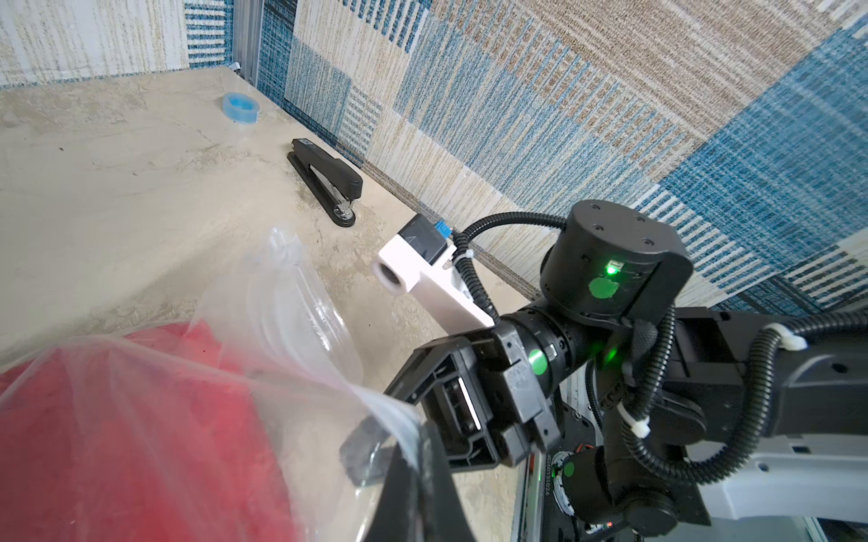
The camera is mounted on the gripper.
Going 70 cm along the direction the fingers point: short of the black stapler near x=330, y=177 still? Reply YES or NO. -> NO
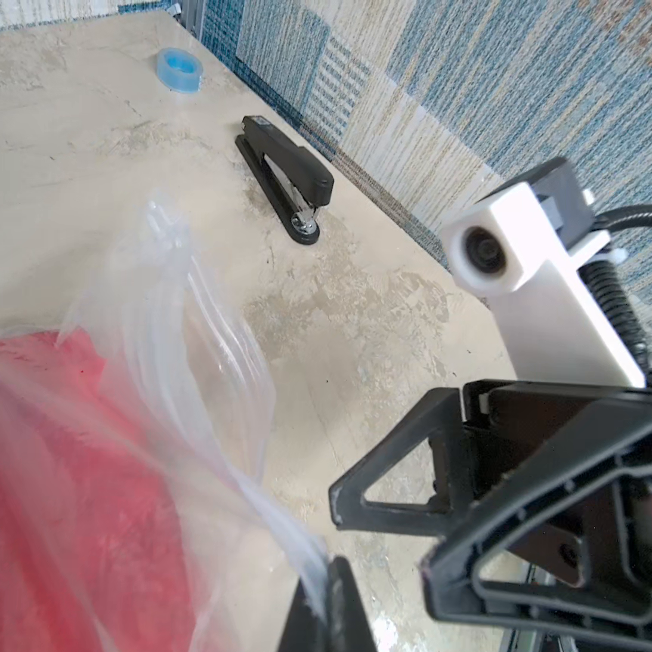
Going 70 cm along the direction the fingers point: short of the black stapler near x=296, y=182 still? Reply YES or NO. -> NO
